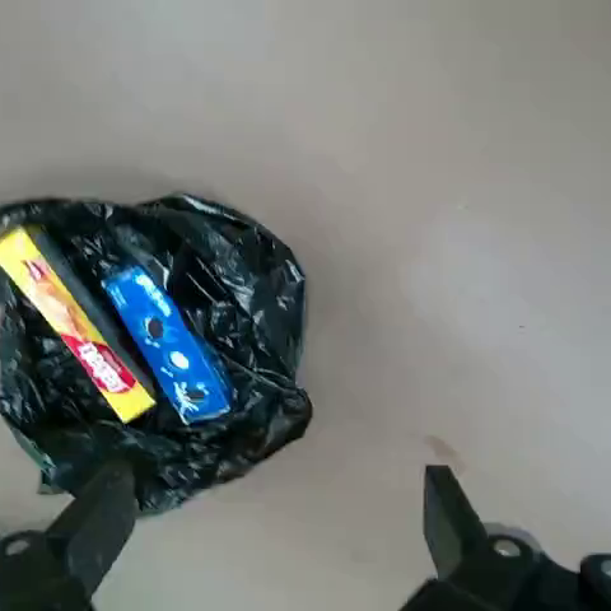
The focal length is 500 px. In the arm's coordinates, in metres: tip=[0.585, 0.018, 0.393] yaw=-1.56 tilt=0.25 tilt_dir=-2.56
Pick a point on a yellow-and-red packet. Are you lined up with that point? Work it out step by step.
Yellow-and-red packet: at (15, 251)
Spot straight below the gripper: (255, 253)
Error right in the image ~ -0.203 m
Error up in the image ~ 0.012 m
Image right, in the arm's axes = (cos(yaw), sin(yaw)) = (cos(-1.56), sin(-1.56)) = (0.011, -1.000)
Image up, in the arm's axes = (-sin(yaw), cos(yaw)) = (1.000, 0.011)
Move = error right * image right + error up * image up = -0.203 * (0.011, -1.000) + 0.012 * (1.000, 0.011) = (0.010, 0.203) m
Target = tip + move = (0.585, 0.018) + (0.010, 0.203) = (0.595, 0.221) m
Distance to move = sqrt(0.010**2 + 0.203**2) = 0.203 m
Lined up (within 0.02 m)? 0.203 >= 0.02, so no
